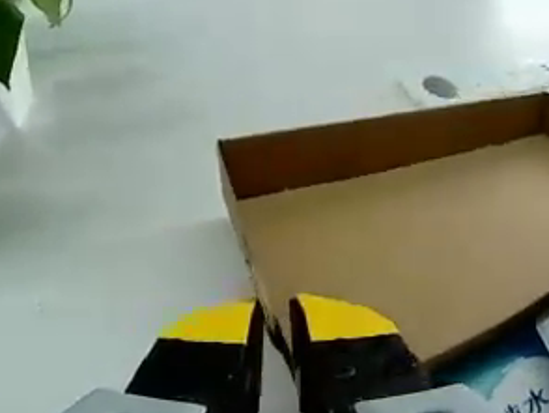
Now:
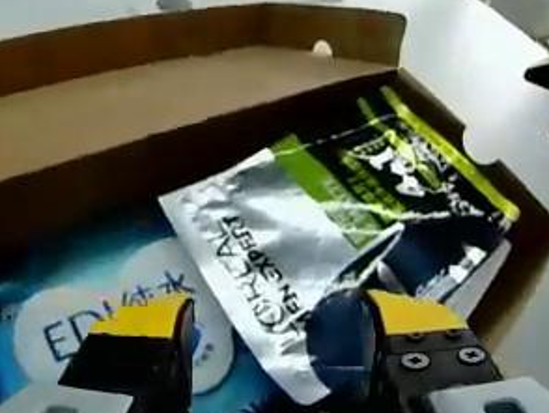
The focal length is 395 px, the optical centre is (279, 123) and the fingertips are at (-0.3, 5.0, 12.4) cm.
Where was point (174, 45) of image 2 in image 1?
[470, 139]
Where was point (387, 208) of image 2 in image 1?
out of view
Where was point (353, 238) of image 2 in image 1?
out of view
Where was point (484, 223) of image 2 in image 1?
out of view
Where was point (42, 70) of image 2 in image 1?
[347, 161]
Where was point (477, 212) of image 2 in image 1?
out of view
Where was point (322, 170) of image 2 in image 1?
out of view
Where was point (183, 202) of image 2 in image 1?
out of view
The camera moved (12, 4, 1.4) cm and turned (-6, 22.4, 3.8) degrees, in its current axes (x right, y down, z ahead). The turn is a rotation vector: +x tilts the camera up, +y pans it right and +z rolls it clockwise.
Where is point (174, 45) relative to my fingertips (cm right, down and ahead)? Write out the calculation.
Match in image 1: (470, 139)
Lens distortion: too large to triangulate
Estimated depth ≈ 31.6 cm
Right of the camera ≈ -8.7 cm
Down from the camera ≈ -6.5 cm
Offset = (right, down, depth) − fingertips = (-8.7, -6.5, 31.6) − (-0.3, 5.0, 12.4) = (-8.4, -11.5, 19.2) cm
Would the fingertips close on that exact spot? no
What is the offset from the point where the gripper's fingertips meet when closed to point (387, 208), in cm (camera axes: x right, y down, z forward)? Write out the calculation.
Match in image 1: out of view, so can't triangulate
Estimated depth ≈ 18.6 cm
Right of the camera ≈ 5.3 cm
Down from the camera ≈ 4.2 cm
Offset = (right, down, depth) − fingertips = (5.3, 4.2, 18.6) − (-0.3, 5.0, 12.4) = (5.6, -0.8, 6.2) cm
Would the fingertips close on that exact spot? no
